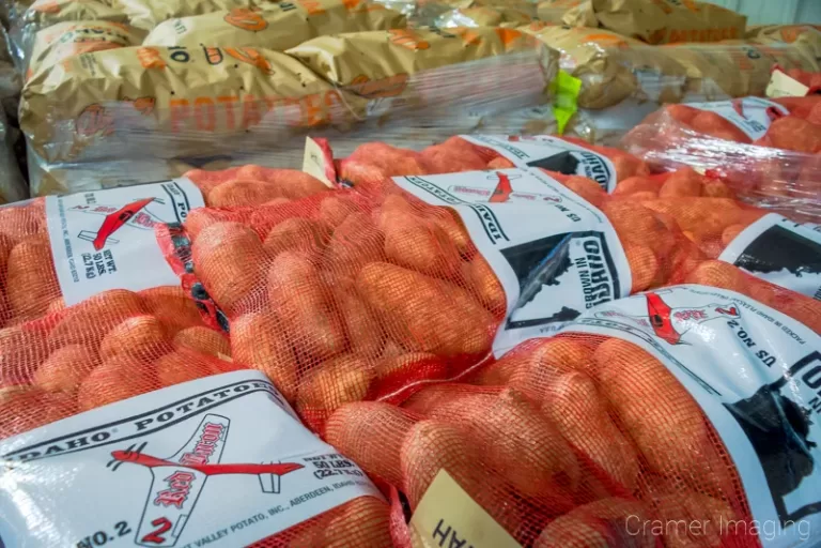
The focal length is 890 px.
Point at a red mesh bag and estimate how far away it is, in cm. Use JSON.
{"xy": [373, 286], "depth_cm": 110.4}
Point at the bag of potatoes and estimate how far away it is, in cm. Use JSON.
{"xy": [174, 104], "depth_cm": 166.0}
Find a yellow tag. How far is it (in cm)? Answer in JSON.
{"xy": [564, 99], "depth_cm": 205.0}
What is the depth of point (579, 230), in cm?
120.0
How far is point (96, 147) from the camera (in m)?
1.646
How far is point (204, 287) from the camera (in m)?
1.127
